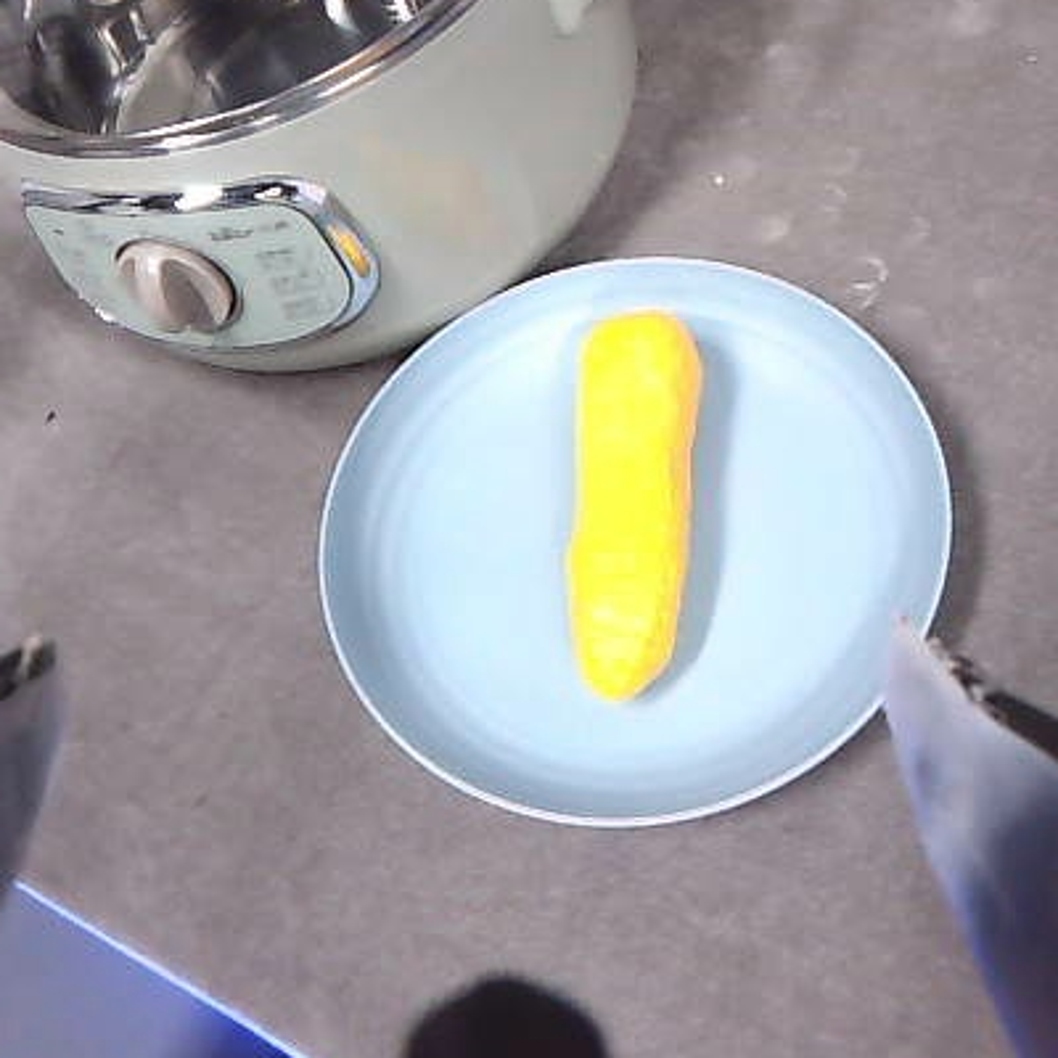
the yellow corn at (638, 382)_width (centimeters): 3.5
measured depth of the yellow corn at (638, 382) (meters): 0.385
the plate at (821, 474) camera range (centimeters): 38.9
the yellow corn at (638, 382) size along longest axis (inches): 5.0
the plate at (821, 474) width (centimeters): 20.0
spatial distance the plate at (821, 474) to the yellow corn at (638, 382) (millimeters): 67
